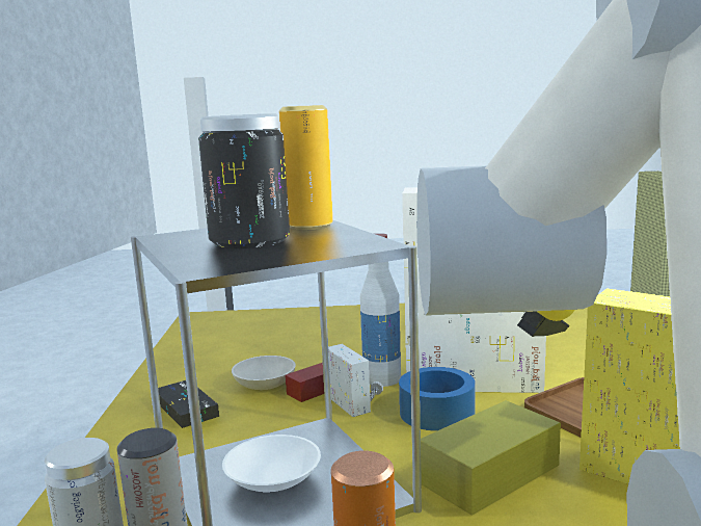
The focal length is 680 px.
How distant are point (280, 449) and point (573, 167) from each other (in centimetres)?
53.1

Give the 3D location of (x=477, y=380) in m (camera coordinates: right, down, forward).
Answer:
(0.188, 0.175, 0.997)

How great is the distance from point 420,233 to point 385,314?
1.610 feet

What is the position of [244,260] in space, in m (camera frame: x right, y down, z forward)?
(-0.098, -0.002, 0.628)

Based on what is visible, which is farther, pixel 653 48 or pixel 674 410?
pixel 674 410

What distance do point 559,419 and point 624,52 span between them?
0.592m

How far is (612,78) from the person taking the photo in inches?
16.19

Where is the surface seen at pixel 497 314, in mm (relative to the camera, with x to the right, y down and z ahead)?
(212, 74, 968)

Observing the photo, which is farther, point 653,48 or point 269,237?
point 269,237

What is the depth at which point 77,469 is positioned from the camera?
60.4cm

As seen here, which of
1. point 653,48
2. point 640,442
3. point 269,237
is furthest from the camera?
point 640,442

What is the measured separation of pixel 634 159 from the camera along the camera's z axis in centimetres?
43.1

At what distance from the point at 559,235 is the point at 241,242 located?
13.00 inches

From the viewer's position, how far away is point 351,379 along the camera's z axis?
92.8cm

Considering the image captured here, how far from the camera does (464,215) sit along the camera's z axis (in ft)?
1.494

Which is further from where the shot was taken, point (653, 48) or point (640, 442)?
point (640, 442)

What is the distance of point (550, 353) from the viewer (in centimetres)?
113.4

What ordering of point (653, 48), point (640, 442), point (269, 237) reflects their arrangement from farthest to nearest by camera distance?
point (640, 442)
point (269, 237)
point (653, 48)

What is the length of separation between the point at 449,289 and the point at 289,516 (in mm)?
370

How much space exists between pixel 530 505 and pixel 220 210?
17.75 inches

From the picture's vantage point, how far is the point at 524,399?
0.944 m

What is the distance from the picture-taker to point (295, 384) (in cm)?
99.9

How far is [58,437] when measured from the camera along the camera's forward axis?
2323mm
